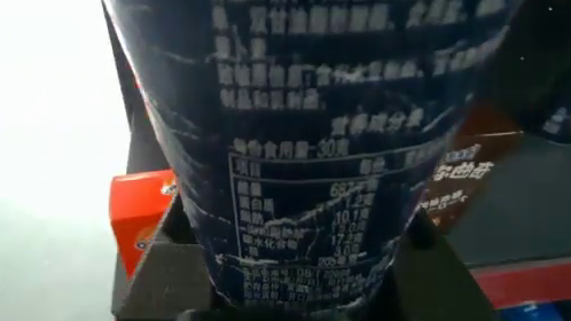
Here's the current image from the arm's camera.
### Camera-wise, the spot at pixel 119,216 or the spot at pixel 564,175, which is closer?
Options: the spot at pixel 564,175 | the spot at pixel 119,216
the spot at pixel 119,216

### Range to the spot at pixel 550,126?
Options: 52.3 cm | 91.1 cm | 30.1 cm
52.3 cm

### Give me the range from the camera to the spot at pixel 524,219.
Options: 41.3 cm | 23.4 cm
41.3 cm

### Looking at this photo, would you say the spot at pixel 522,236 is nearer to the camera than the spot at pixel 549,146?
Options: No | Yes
Yes

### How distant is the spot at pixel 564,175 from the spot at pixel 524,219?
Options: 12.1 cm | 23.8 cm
12.1 cm

